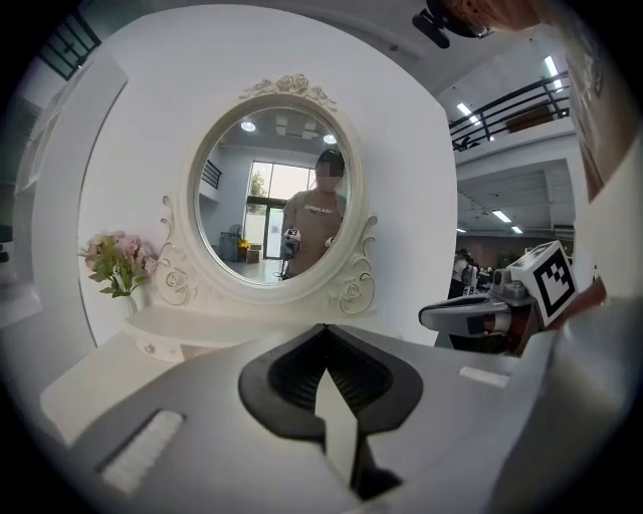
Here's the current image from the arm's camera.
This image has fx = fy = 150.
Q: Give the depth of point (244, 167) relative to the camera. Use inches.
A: ~14.4 in
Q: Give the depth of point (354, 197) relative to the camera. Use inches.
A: ~16.1 in
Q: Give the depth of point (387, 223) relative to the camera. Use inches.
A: ~18.9 in
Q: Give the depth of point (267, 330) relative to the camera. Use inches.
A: ~13.5 in
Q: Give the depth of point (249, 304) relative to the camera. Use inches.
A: ~14.6 in
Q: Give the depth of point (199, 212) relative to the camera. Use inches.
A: ~13.5 in
